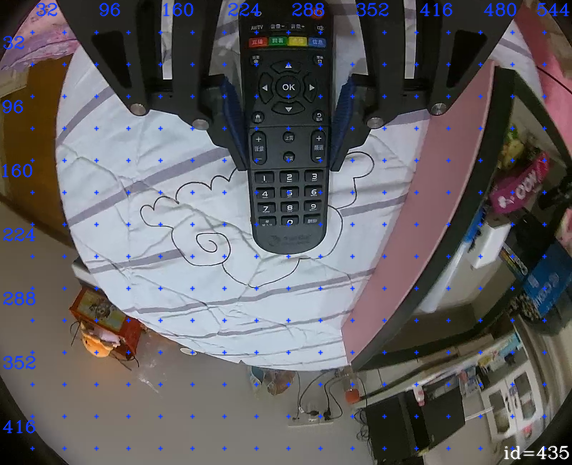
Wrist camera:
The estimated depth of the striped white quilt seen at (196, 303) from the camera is one hundred eighty-nine millimetres.
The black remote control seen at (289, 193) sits one hundred eighteen millimetres from the camera.
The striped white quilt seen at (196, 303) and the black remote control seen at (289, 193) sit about one hundred fifty millimetres from each other.
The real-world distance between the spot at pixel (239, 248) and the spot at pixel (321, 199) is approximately sixty-nine millimetres.
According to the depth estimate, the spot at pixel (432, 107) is sixty-two millimetres from the camera.
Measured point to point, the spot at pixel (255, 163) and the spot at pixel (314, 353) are two hundred seventy-five millimetres apart.
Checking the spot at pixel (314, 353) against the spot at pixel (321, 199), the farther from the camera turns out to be the spot at pixel (314, 353).
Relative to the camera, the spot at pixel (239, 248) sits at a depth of one hundred fifty-five millimetres.
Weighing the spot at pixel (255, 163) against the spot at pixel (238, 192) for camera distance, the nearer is the spot at pixel (255, 163).
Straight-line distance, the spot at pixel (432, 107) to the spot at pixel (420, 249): ninety-one millimetres.
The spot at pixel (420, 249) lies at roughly one hundred twenty-two millimetres from the camera.
